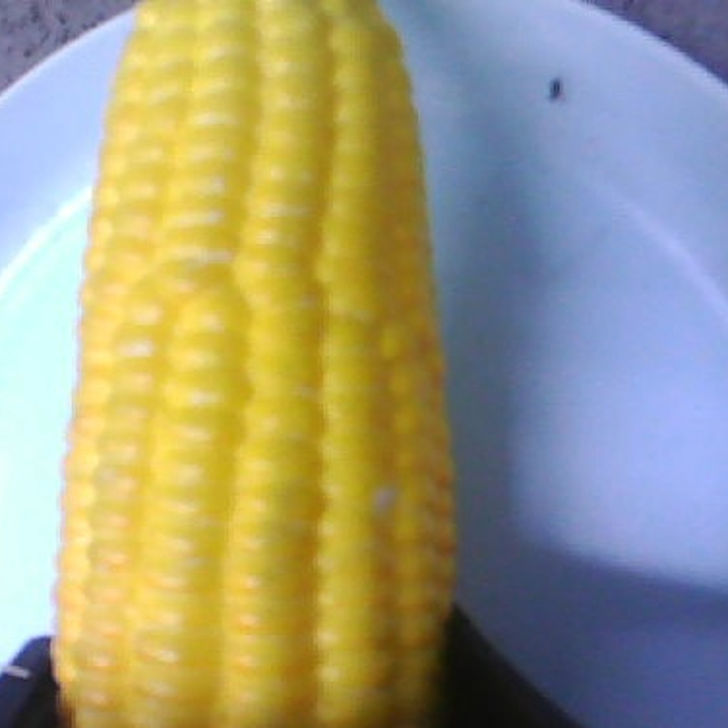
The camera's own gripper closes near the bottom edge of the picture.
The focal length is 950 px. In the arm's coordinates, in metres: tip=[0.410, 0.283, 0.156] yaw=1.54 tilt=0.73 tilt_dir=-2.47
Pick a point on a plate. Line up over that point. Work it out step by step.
Plate: pixel (651, 262)
Spot straight below the gripper: (258, 703)
Offset right in the picture ~ 0.045 m
Offset up in the picture ~ 0.055 m
Picture right, in the arm's axes = (cos(yaw), sin(yaw)) = (cos(1.54), sin(1.54)) = (0.031, 1.000)
Picture up, in the arm's axes = (-sin(yaw), cos(yaw)) = (-1.000, 0.031)
Move = offset right * picture right + offset up * picture up = 0.045 * (0.031, 1.000) + 0.055 * (-1.000, 0.031) = (-0.054, 0.047) m
Target = tip + move = (0.410, 0.283) + (-0.054, 0.047) = (0.356, 0.330) m
Length of the move = sqrt((-0.054)**2 + 0.047**2) = 0.072 m
Lined up before the move (within 0.02 m)? 0.072 >= 0.02, so no
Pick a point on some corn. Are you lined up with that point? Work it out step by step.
Corn: pixel (260, 546)
Spot straight below the gripper: (258, 703)
Offset right in the picture ~ 0.012 m
Offset up in the picture ~ 0.017 m
Picture right, in the arm's axes = (cos(yaw), sin(yaw)) = (cos(1.54), sin(1.54)) = (0.031, 1.000)
Picture up, in the arm's axes = (-sin(yaw), cos(yaw)) = (-1.000, 0.031)
Move = offset right * picture right + offset up * picture up = 0.012 * (0.031, 1.000) + 0.017 * (-1.000, 0.031) = (-0.017, 0.013) m
Target = tip + move = (0.410, 0.283) + (-0.017, 0.013) = (0.393, 0.296) m
Length of the move = sqrt((-0.017)**2 + 0.013**2) = 0.021 m
Lined up (within 0.02 m)? 0.021 >= 0.02, so no
